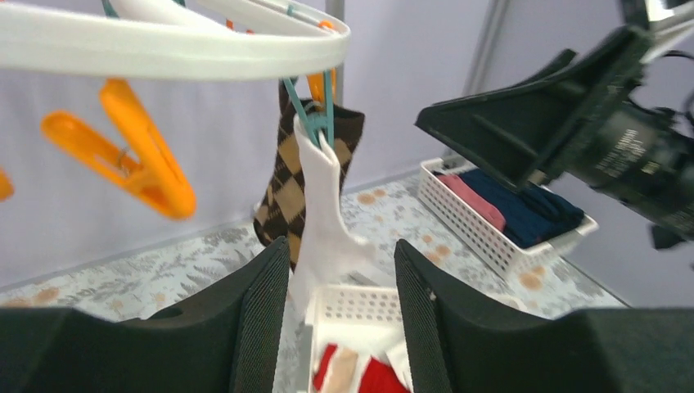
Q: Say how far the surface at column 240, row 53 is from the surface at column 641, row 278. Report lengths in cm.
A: 81 centimetres
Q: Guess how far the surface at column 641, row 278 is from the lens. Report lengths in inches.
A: 26 inches
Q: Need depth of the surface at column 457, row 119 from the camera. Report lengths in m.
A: 0.22 metres
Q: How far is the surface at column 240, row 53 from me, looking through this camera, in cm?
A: 13 centimetres
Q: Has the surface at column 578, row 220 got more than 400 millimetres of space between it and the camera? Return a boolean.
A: True
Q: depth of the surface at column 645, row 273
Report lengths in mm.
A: 643 millimetres
